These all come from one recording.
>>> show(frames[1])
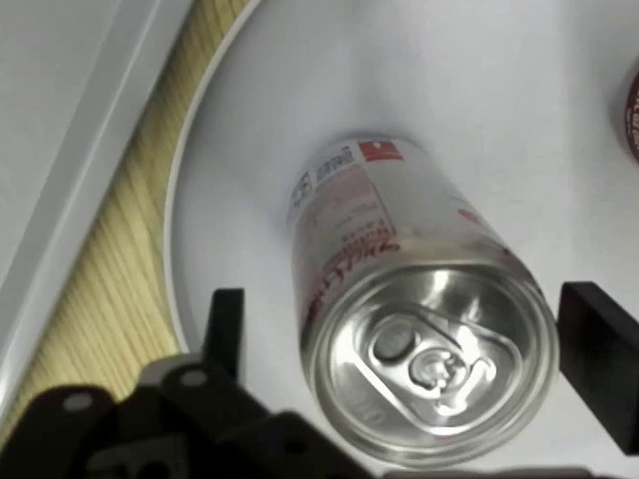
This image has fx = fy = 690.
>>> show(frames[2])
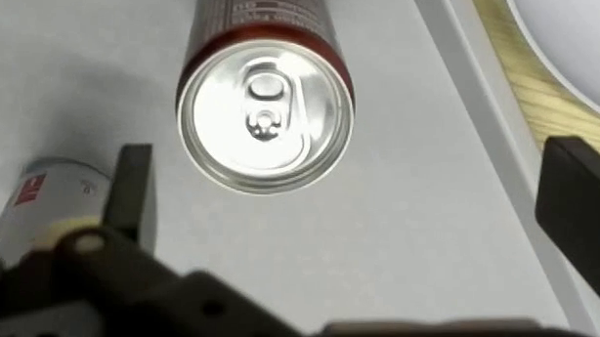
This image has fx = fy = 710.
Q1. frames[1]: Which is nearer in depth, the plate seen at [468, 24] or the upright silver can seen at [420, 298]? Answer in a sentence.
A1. The closer one is the upright silver can.

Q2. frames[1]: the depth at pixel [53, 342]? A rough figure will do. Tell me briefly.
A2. Roughly 10 inches from the viewpoint.

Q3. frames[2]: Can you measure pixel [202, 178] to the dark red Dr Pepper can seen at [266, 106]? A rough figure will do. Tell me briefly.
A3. Around 5 inches.

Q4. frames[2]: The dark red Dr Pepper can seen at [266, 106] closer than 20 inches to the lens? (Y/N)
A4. Y

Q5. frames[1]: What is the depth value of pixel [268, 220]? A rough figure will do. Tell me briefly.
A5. 10 inches or so.

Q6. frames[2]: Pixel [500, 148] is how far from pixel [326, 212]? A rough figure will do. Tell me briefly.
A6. Estimated: 3 inches.

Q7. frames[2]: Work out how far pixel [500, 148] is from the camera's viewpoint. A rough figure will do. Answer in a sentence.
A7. The camera is 13 inches from pixel [500, 148].

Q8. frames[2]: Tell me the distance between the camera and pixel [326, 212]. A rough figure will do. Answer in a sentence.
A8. It's roughly 14 inches from the lens.

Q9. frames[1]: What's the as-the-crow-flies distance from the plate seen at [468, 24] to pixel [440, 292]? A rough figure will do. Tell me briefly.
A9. Approximately 5 inches.

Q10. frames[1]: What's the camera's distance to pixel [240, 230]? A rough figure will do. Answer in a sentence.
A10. The camera is 10 inches from pixel [240, 230].

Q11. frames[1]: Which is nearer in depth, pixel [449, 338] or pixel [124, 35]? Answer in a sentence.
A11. Pretty sure it's pixel [449, 338].

